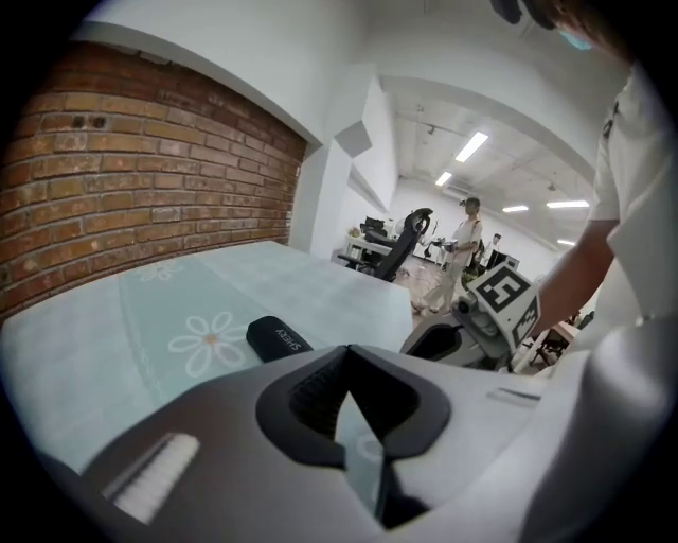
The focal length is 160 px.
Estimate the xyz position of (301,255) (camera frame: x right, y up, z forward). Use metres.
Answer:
(-0.204, 0.066, 0.780)

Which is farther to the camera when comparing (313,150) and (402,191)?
(402,191)

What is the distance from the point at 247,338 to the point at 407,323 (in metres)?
0.41

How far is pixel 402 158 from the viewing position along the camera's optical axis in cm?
399.0

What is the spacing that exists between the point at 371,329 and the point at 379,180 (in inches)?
113.86

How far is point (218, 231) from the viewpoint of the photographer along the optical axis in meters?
0.62

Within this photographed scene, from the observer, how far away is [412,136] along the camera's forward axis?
2768 millimetres

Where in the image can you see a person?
(463, 239)

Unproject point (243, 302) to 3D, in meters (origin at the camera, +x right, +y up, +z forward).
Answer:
(-0.239, -0.084, 0.343)

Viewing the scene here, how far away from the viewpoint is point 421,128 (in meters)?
2.40

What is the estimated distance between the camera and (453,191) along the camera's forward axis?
13.881ft

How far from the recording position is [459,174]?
145.09 inches

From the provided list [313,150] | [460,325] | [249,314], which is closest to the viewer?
[460,325]

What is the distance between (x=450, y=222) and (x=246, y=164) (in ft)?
18.51

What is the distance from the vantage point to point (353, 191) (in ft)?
7.04

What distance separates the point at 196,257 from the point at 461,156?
425.9cm

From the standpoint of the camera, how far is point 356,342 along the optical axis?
1.074ft

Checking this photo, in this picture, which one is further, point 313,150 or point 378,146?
point 378,146
